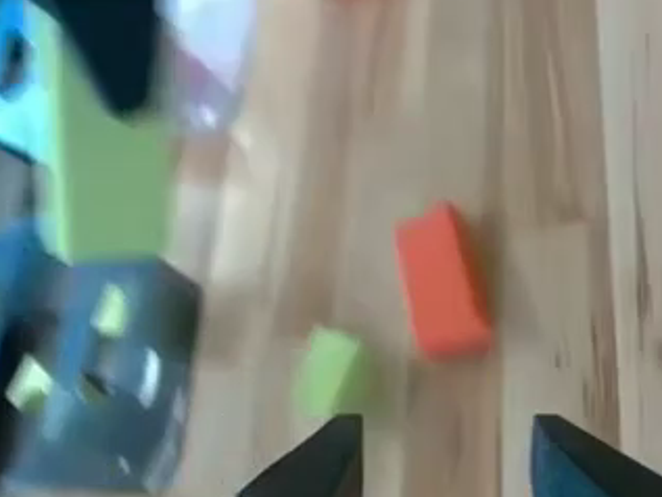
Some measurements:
the red block located at column 443, row 291 width across = 32 mm.
camera depth of the red block located at column 443, row 291 = 279 mm.
estimated 3D distance, the red block located at column 443, row 291 to the green block located at column 333, row 374 = 60 mm.
